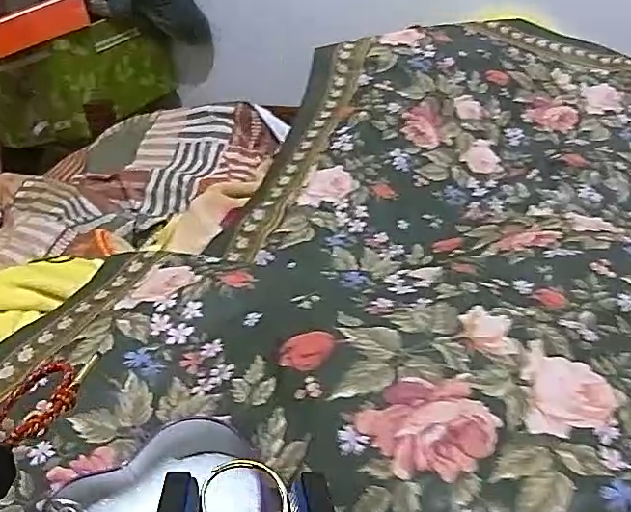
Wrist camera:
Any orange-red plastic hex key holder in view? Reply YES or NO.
NO
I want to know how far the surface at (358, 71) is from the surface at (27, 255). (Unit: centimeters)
roughly 49.9 centimetres
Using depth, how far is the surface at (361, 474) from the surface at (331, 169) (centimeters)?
roughly 38.1 centimetres
